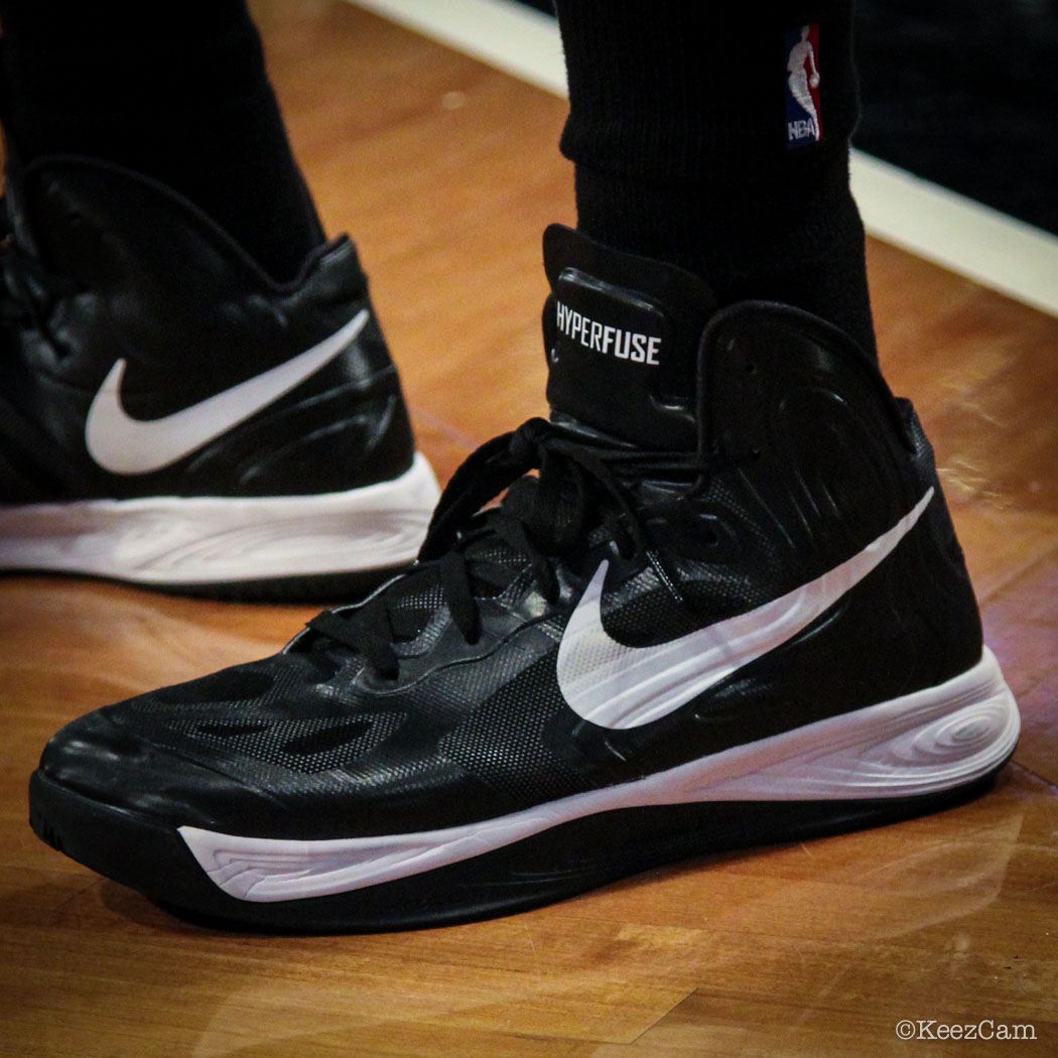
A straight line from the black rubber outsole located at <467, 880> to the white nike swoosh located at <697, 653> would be 104 millimetres long.
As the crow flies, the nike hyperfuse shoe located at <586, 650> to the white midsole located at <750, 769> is 70 millimetres.
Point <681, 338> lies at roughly 654 millimetres from the camera.
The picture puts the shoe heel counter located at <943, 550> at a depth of 694 millimetres.
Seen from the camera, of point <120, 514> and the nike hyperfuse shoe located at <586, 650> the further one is point <120, 514>.
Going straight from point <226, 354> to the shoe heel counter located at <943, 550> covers 314 millimetres.
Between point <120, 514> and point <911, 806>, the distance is 365 millimetres.
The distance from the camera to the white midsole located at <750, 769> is 683 millimetres.
